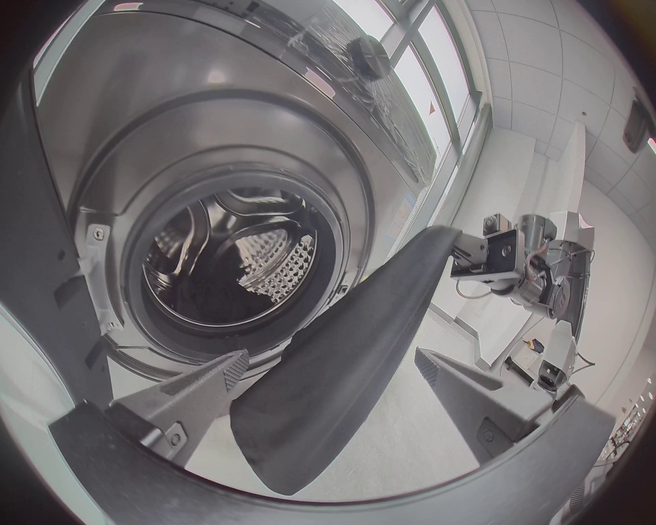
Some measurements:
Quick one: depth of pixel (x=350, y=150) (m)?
0.199

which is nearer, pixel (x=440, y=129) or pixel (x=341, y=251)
pixel (x=341, y=251)

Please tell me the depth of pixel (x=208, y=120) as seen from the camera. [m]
0.104

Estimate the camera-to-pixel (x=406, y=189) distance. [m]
0.313

